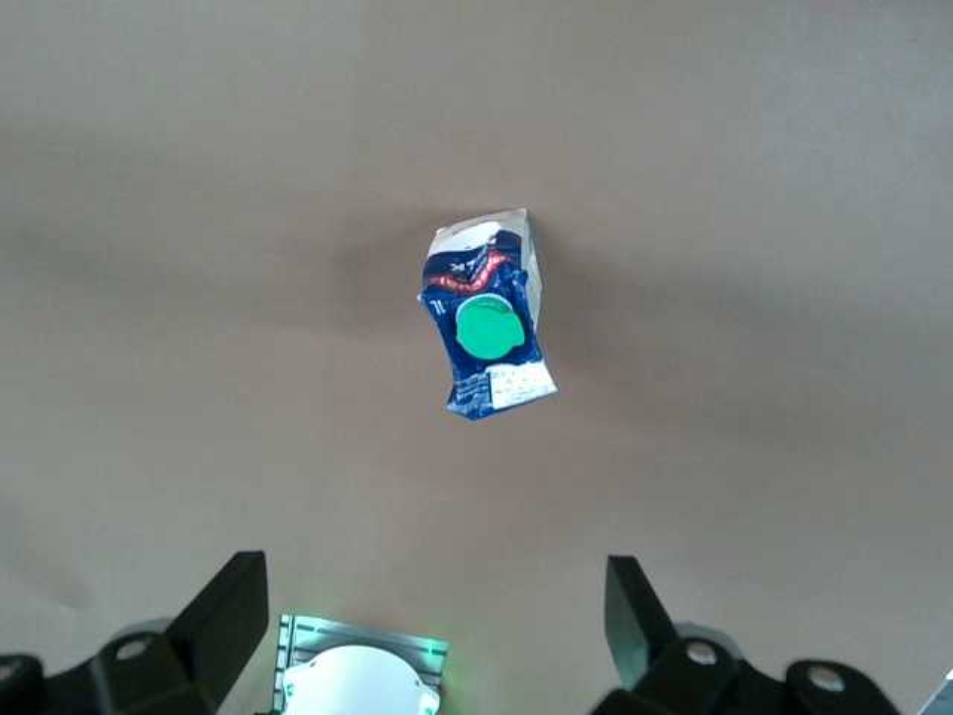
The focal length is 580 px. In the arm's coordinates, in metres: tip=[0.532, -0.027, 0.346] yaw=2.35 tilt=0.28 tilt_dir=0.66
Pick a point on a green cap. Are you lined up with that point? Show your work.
Green cap: pixel (487, 323)
Where the gripper would land: (466, 360)
Gap right in the image ≈ 0.012 m
Gap up in the image ≈ 0.022 m
Image right, in the arm's axes = (cos(yaw), sin(yaw)) = (cos(2.35), sin(2.35)) = (-0.703, 0.711)
Image up, in the arm's axes = (-sin(yaw), cos(yaw)) = (-0.711, -0.703)
Move = gap right × image right + gap up × image up = 0.012 × (-0.703, 0.711) + 0.022 × (-0.711, -0.703) = (-0.024, -0.007) m
Goal = tip + move = (0.532, -0.027) + (-0.024, -0.007) = (0.508, -0.034) m
Distance to move = √((-0.024)² + (-0.007)²) = 0.025 m
Lined up (within 0.02 m)? 0.025 ≥ 0.02, so no
